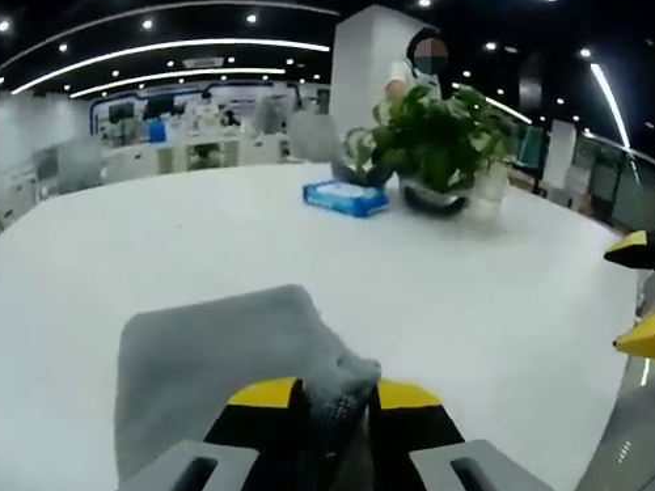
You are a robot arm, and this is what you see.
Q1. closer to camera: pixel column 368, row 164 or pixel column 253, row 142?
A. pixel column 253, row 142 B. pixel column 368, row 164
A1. B.

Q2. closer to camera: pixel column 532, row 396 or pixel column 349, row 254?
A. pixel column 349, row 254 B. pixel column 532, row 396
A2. B.

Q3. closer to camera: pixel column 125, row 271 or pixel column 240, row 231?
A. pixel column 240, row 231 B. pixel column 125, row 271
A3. B.

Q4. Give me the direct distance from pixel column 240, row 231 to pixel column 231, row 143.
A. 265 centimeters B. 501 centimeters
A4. A.

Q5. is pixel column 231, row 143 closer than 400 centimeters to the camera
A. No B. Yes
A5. B.

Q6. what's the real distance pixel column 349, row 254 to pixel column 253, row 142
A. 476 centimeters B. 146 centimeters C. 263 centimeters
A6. C.

